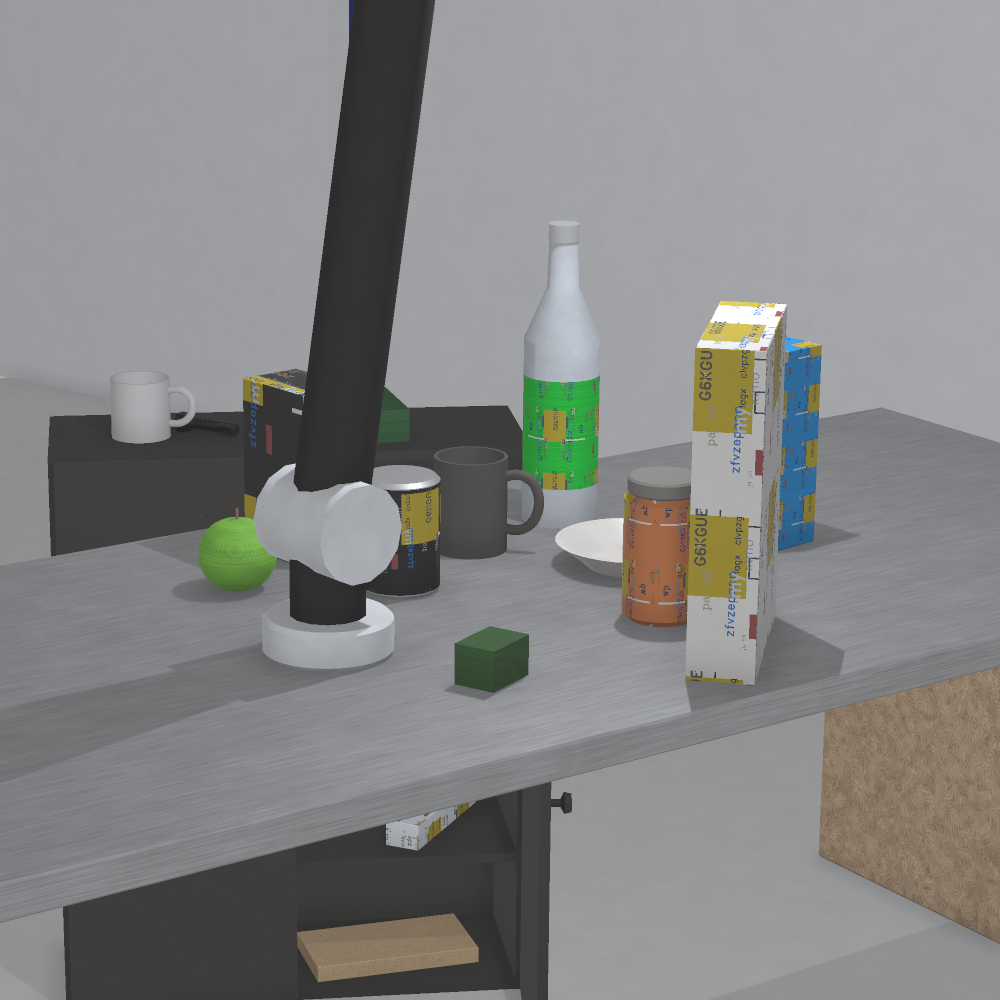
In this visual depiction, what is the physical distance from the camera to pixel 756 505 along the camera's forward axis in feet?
7.743

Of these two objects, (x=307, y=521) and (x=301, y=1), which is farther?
(x=301, y=1)

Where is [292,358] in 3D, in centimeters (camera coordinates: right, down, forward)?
(-49.8, -34.0, 685.3)

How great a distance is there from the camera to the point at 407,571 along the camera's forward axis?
260.9cm

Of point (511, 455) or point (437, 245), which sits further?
point (437, 245)

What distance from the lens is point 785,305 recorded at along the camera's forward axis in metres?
2.497

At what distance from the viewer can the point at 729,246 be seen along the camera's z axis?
602.8cm

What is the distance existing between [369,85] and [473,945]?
195.6 cm

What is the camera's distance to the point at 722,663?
7.882 feet

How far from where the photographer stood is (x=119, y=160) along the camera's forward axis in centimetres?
706.2

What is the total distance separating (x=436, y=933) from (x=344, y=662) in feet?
5.683

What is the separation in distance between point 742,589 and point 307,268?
4.473 metres

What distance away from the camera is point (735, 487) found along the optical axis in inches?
92.89

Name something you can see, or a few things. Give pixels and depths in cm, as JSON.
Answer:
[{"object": "box", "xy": [735, 491], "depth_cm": 236.0}, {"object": "can", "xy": [416, 536], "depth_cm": 260.2}]

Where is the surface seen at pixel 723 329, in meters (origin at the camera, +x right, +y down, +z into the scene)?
(0.188, -0.143, 2.401)

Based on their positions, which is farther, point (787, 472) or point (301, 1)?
point (301, 1)

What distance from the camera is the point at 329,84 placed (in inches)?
259.85

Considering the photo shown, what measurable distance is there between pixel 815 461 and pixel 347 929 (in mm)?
1554
